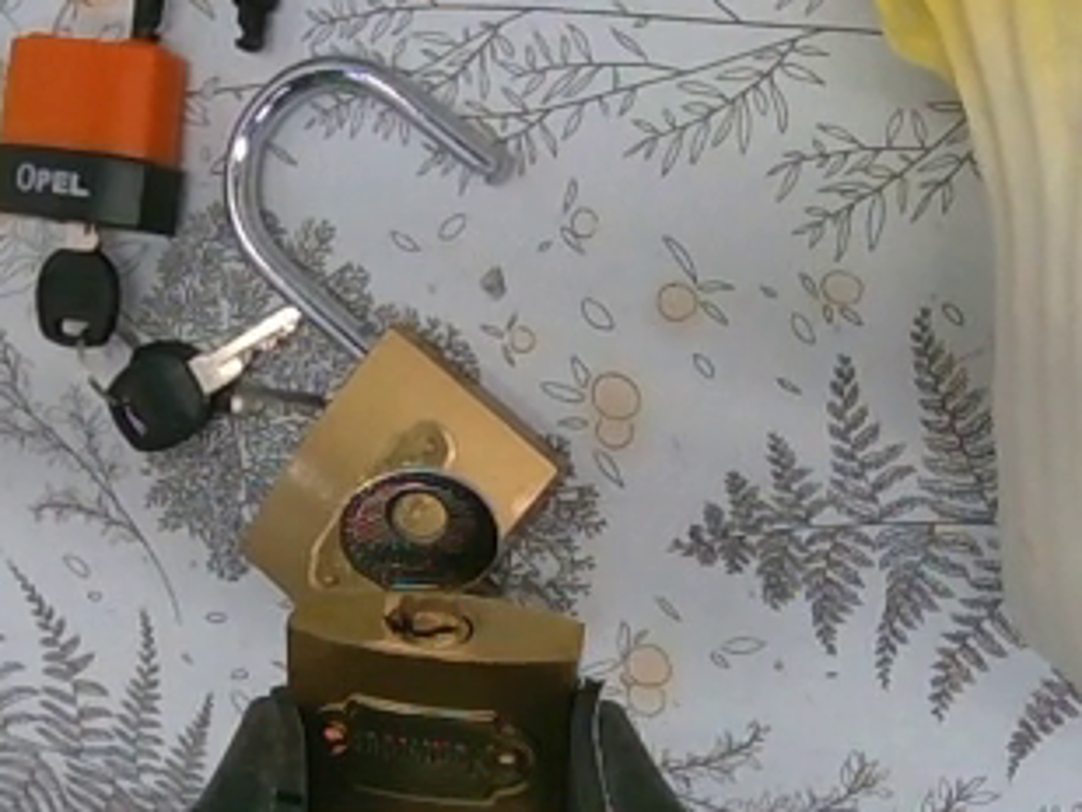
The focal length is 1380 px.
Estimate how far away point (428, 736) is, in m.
0.135
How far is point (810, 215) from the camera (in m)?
0.275
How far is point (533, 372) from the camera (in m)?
0.304
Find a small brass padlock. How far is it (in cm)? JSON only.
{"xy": [439, 698], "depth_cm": 13.4}
